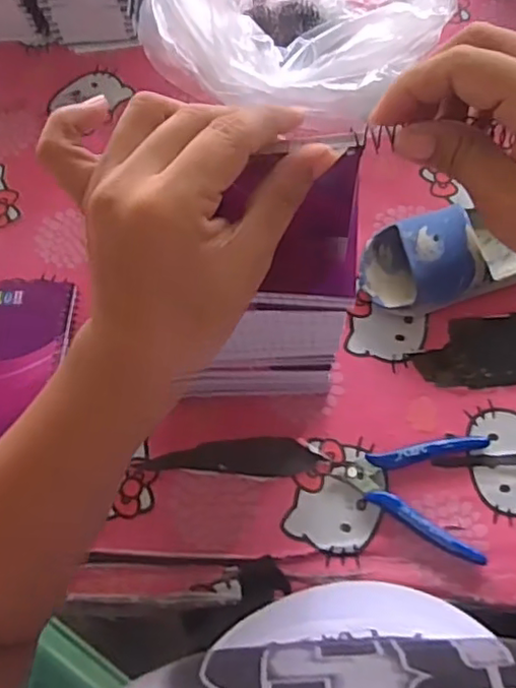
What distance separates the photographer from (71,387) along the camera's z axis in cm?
27.1

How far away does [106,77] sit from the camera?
655mm

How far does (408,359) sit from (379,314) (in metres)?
0.046

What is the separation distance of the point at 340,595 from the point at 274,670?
150 mm

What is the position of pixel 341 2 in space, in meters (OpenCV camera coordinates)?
(0.097, -0.392, 0.647)

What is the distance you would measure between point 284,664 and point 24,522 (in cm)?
12.2

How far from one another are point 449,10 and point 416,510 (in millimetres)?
461

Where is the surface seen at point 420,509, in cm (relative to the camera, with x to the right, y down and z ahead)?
(12.5, 11.7, 49.9)

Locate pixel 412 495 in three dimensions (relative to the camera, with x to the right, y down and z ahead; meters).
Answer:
(0.121, 0.108, 0.504)

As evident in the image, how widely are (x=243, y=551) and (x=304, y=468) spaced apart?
0.240 feet

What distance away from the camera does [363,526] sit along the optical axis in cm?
50.0

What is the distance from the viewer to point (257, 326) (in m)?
0.457

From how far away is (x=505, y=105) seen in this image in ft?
0.658

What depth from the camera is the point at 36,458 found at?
11.10 inches

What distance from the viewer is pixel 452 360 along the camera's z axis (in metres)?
0.537

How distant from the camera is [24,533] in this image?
295 millimetres

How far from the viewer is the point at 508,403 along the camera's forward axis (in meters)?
0.523
